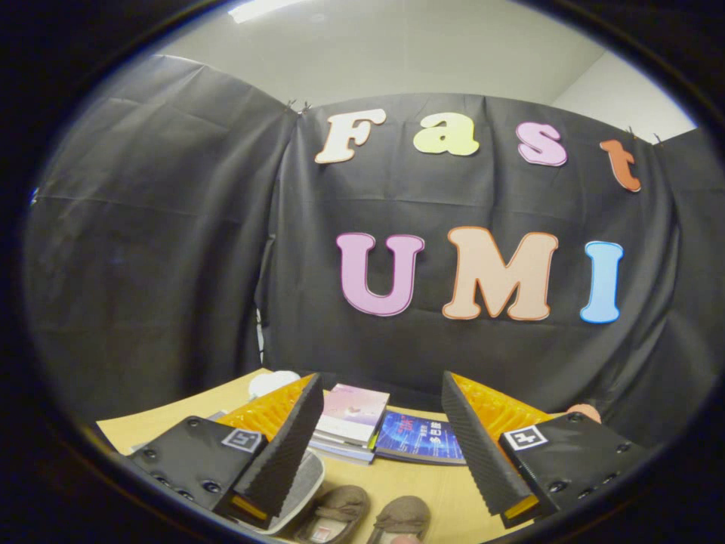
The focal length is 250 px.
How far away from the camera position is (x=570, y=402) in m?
0.53

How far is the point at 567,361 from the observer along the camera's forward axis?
57.2cm

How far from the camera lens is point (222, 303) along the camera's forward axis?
2.801 feet

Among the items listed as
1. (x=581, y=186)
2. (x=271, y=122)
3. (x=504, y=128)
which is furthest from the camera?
(x=271, y=122)

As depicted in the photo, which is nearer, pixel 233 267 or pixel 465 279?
pixel 465 279

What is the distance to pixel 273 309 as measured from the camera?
101.4 cm

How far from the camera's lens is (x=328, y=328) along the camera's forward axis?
0.95 metres

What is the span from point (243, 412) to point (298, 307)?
3.071 ft

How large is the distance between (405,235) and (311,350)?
64.3 centimetres

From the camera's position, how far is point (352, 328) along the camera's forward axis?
0.93 meters

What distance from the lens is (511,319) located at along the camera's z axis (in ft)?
2.24

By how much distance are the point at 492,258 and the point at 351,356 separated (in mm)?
664

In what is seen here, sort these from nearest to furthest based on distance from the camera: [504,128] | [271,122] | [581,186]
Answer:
1. [581,186]
2. [504,128]
3. [271,122]

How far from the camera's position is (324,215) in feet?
3.28

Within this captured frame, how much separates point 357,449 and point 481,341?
1.810 ft

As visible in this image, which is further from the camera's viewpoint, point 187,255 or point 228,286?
point 228,286

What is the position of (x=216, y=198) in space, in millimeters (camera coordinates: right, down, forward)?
(-569, -325, 797)

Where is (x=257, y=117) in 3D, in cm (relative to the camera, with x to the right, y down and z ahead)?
(-52.7, -84.5, 88.4)

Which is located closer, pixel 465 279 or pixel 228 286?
pixel 465 279

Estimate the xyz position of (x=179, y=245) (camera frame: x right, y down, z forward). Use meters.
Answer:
(-0.635, -0.112, 0.679)

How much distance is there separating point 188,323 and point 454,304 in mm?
939

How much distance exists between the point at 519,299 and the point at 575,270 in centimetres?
24.0

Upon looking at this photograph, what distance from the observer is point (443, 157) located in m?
0.82
